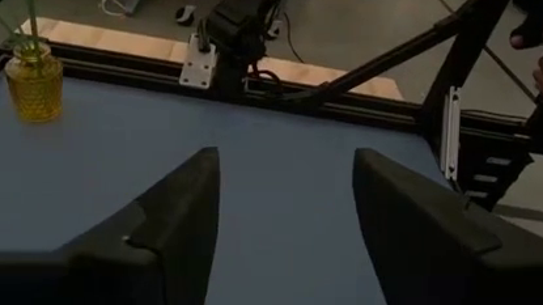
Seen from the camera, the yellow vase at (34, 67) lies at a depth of 56.1 cm.
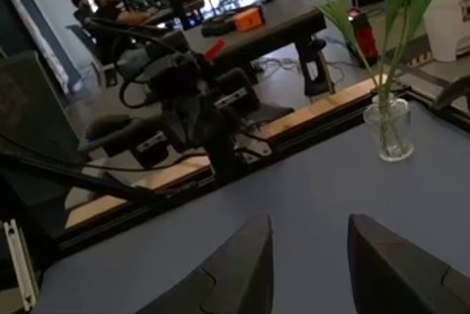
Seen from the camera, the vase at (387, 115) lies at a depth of 63.1 cm.
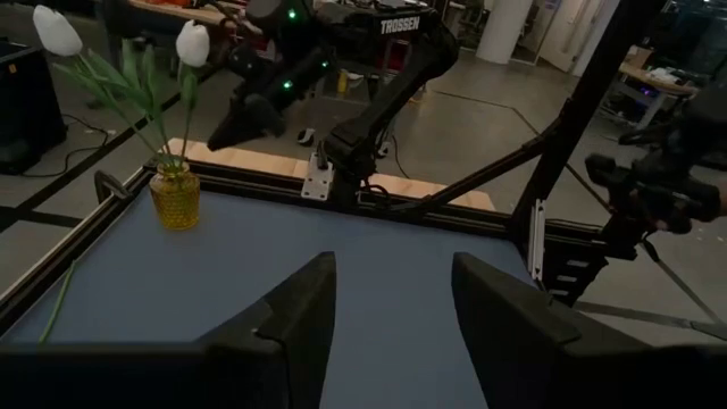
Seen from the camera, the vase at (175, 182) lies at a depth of 55.9 cm.
